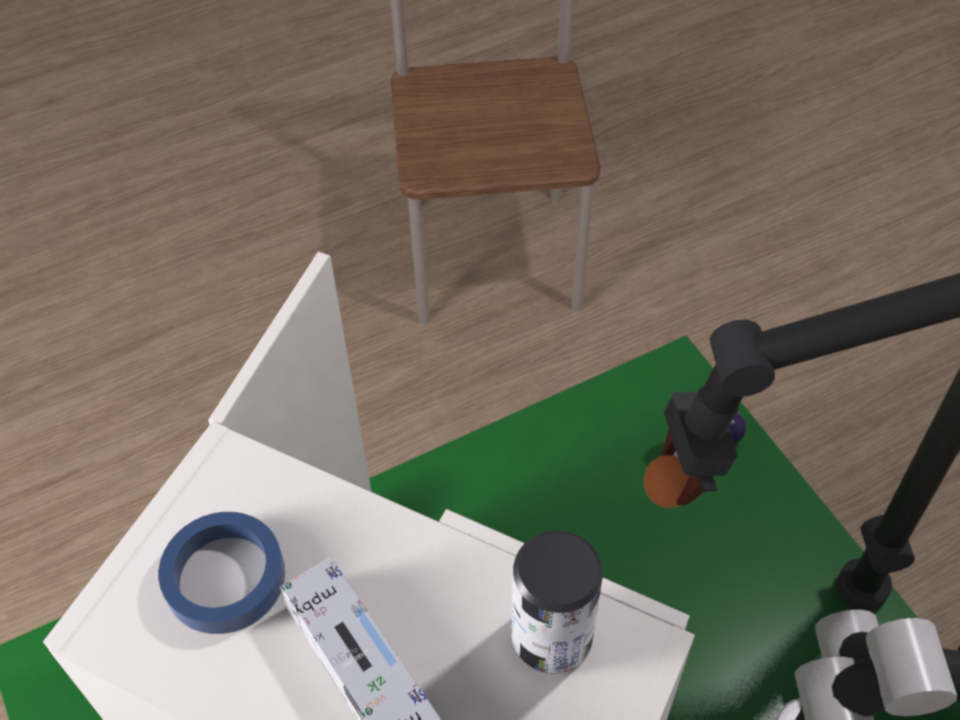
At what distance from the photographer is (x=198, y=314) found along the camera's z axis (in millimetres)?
2855

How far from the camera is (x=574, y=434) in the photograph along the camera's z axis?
1895 millimetres

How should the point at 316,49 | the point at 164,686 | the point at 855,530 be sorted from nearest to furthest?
the point at 164,686 < the point at 855,530 < the point at 316,49

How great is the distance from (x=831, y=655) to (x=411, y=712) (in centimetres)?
84.8

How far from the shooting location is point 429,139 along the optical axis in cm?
255.3

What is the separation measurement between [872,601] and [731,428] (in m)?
0.34

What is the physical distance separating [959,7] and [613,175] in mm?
1333

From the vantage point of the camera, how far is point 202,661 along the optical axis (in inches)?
36.51

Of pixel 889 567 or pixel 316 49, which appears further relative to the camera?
pixel 316 49

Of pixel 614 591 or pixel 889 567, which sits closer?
pixel 614 591

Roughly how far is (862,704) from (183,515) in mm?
872

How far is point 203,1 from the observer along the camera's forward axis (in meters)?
3.62

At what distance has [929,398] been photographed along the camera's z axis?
105.25 inches

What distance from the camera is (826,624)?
154.3cm

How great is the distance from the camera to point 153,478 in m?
2.57

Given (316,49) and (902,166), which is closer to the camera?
(902,166)

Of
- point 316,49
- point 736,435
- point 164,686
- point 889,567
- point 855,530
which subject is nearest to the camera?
point 164,686

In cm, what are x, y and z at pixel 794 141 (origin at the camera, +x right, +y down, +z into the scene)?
(87.6, -60.9, 320.2)

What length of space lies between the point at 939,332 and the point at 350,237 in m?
1.49

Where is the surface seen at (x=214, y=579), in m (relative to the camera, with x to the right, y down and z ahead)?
(-0.224, 0.185, 0.971)

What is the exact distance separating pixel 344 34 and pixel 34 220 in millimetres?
1092

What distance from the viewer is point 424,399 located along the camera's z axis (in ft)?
8.83

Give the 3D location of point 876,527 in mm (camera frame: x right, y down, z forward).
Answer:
(550, 232, 1595)
